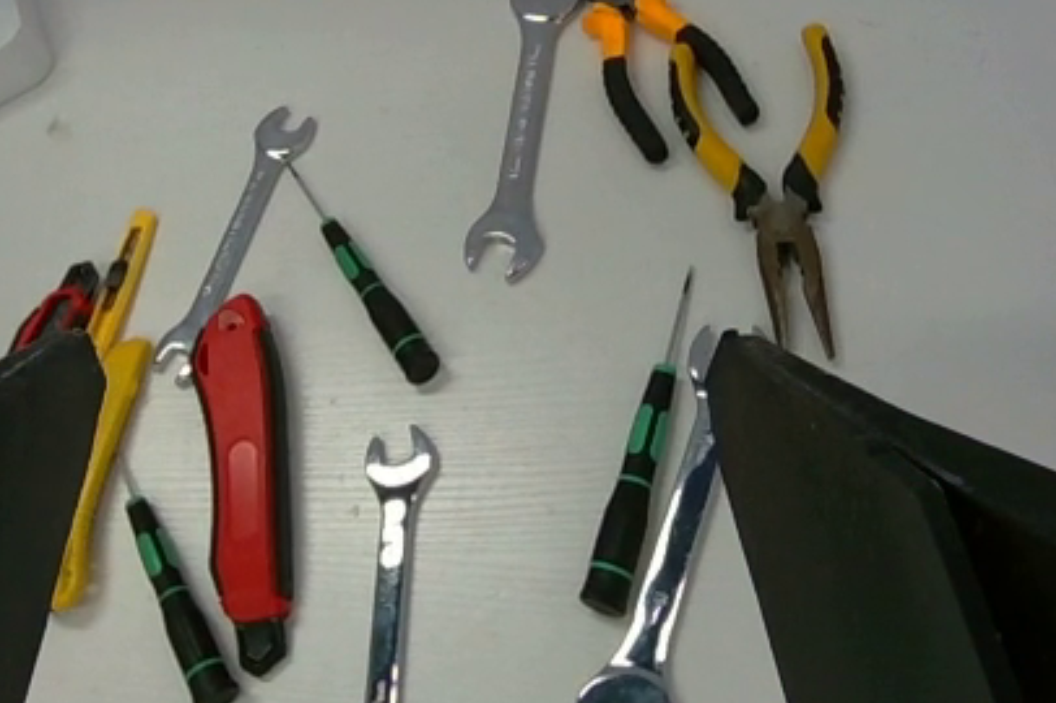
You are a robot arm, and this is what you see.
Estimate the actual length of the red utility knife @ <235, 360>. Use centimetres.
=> The longest visible dimension of the red utility knife @ <235, 360> is 15.7 centimetres.
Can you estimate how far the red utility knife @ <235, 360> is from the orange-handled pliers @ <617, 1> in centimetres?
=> The straight-line distance between the orange-handled pliers @ <617, 1> and the red utility knife @ <235, 360> is 25.5 centimetres.
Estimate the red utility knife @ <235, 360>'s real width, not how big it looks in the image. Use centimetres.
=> The width across the red utility knife @ <235, 360> works out to 3.0 centimetres.
